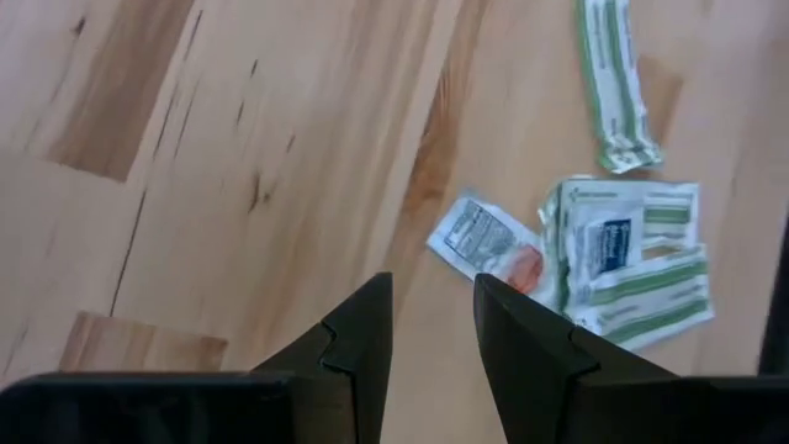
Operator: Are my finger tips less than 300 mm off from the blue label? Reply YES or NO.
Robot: YES.
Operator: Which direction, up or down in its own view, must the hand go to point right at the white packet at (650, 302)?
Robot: Down.
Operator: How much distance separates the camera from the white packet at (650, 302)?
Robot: 197 mm.
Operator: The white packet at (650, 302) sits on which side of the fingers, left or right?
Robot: Right.
